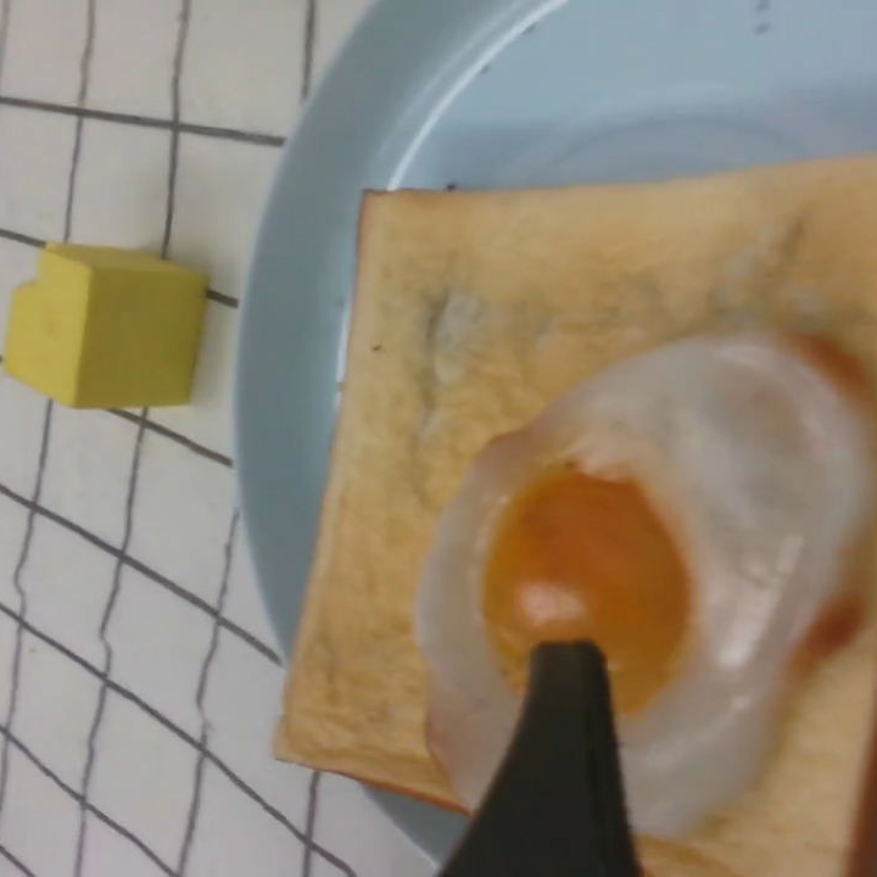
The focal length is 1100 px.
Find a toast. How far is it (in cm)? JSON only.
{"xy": [524, 284], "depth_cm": 19.7}
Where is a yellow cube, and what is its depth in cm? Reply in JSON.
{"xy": [112, 306], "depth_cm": 27.1}
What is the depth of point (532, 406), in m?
0.194
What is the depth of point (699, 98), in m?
0.193
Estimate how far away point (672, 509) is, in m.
0.170
